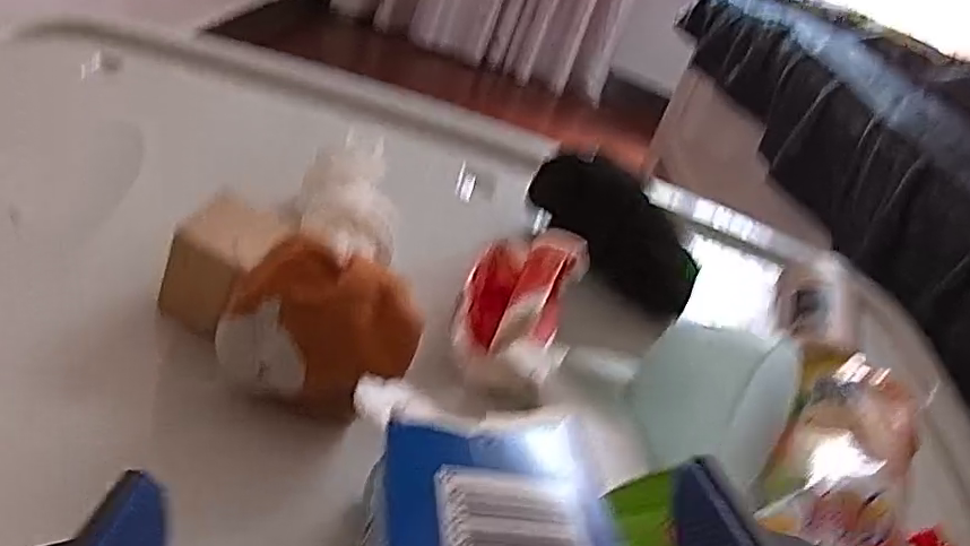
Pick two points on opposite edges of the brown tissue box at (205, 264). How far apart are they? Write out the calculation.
Actual span ≈ 4.8 cm
Edges: (167, 318), (251, 203)
Apparent span = √((251 - 167)² + (318 - 203)²) = 142 px
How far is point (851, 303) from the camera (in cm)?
29.3
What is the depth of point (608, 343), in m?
0.29
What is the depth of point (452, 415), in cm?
22.4
